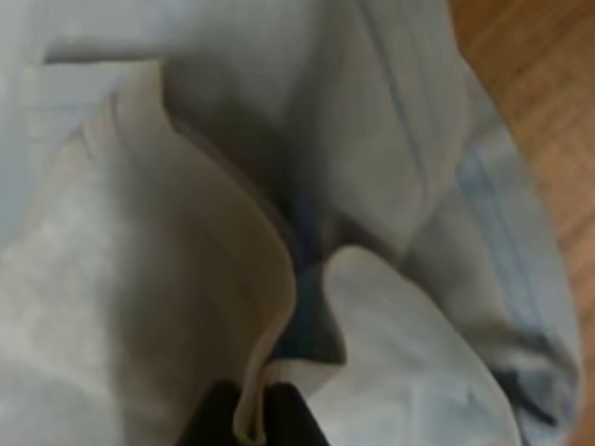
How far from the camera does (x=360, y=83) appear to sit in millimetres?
144

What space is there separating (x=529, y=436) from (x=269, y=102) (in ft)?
0.37

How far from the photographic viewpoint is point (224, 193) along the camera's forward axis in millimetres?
158

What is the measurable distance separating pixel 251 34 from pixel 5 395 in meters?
0.13

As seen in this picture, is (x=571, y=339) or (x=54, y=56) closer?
(x=54, y=56)

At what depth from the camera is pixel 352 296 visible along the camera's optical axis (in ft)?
0.55

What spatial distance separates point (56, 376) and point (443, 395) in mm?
104

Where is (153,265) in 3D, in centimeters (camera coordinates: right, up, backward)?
(-3.6, -1.0, -16.7)

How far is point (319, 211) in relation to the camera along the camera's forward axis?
15.9 cm

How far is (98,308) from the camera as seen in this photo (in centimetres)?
17.3

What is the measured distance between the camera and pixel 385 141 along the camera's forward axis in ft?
0.49

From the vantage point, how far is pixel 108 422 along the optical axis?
0.19 meters

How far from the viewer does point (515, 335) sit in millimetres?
170

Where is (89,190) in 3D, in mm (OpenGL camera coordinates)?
(-50, 8, -159)

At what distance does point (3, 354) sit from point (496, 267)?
5.20 inches

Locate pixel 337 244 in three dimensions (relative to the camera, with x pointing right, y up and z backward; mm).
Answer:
(9, -5, -162)

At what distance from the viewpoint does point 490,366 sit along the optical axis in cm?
17.2

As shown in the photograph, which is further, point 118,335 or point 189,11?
point 118,335

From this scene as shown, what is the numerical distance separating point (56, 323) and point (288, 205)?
7.1 cm

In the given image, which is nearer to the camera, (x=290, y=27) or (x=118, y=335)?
(x=290, y=27)

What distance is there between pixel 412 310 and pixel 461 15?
0.07 meters
